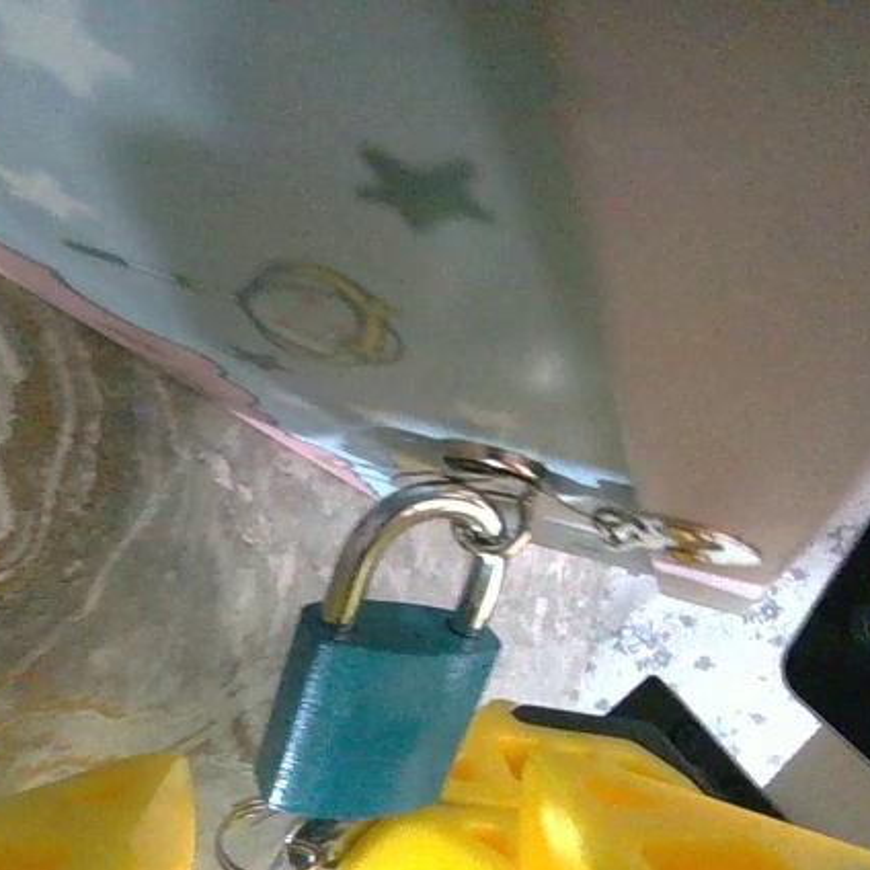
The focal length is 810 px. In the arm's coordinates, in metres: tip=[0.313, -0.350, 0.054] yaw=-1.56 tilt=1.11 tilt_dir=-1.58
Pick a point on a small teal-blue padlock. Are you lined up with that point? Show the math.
Small teal-blue padlock: pixel (376, 708)
Where the gripper would land if it went straight down: (289, 770)
Gap right in the picture ≈ 0.005 m
Gap up in the picture ≈ 0.010 m
Picture right, in the arm's axes = (cos(yaw), sin(yaw)) = (cos(-1.56), sin(-1.56)) = (0.011, -1.000)
Picture up, in the arm's axes = (-sin(yaw), cos(yaw)) = (1.000, 0.011)
Move = gap right * picture right + gap up * picture up = 0.005 * (0.011, -1.000) + 0.010 * (1.000, 0.011) = (0.010, -0.005) m
Target = tip + move = (0.313, -0.350) + (0.010, -0.005) = (0.323, -0.355) m
Length of the move = sqrt(0.010^2 + (-0.005)^2) = 0.011 m
Lined up (within 0.02 m)? 0.011 < 0.02, so yes
